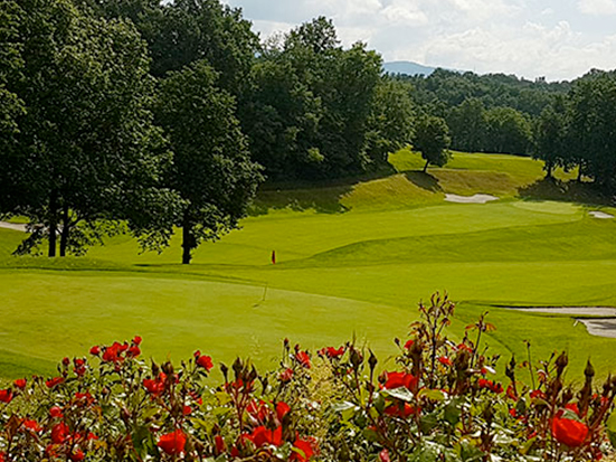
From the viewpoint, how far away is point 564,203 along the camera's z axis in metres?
69.5

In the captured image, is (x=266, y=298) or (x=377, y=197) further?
(x=377, y=197)

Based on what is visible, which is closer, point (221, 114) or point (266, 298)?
point (266, 298)

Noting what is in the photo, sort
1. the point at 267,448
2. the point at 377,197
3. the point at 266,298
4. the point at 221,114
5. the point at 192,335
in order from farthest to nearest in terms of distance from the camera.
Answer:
1. the point at 377,197
2. the point at 221,114
3. the point at 266,298
4. the point at 192,335
5. the point at 267,448

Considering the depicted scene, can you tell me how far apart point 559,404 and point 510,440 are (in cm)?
20

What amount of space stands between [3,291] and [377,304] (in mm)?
7576

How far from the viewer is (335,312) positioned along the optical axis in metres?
15.7

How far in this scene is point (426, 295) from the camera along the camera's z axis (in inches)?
875

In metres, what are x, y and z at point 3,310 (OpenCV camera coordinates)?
(-5.06, 1.31, 13.67)

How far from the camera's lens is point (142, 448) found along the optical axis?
8.90 ft

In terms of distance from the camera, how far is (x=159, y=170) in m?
32.6

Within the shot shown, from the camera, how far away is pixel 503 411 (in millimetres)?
3638

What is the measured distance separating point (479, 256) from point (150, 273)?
2533 cm

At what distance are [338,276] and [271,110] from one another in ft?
131

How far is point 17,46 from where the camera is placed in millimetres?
27435

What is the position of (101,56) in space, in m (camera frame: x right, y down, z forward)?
(-8.49, -7.18, 33.15)

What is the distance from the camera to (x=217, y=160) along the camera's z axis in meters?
36.2

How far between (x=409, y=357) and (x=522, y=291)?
23.4 meters

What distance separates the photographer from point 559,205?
6459 cm

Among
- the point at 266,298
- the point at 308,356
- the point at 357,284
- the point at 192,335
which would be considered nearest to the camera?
the point at 308,356

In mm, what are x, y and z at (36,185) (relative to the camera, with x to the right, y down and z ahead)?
(-9417, -1608, 28259)

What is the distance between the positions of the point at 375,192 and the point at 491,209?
12.3m

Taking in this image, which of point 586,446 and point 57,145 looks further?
point 57,145
